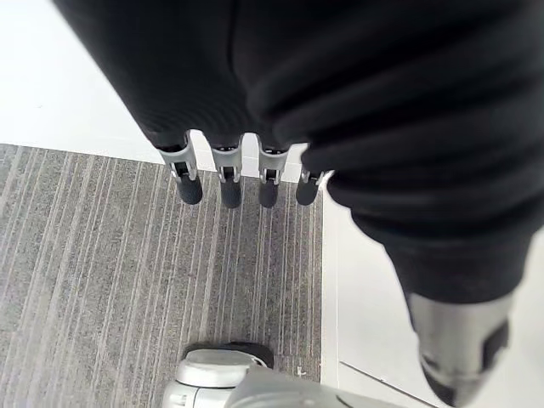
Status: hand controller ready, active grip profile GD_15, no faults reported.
**Question:** distance the grey striped floor located at <86, 256> and the spot at <177, 331>
**Answer:** Roughly 0.248 metres.

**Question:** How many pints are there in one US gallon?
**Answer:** 8 pints

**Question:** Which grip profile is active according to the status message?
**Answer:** GD_15

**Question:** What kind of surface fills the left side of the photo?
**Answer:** A grey striped floor

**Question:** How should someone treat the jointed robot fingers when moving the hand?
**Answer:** Gently, without bending or pulling them

**Question:** Does the grey striped floor located at <86, 256> fall at a range of less than 0.76 metres from the camera? (Y/N)
**Answer:** Y.

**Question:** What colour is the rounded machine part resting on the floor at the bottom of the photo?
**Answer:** White

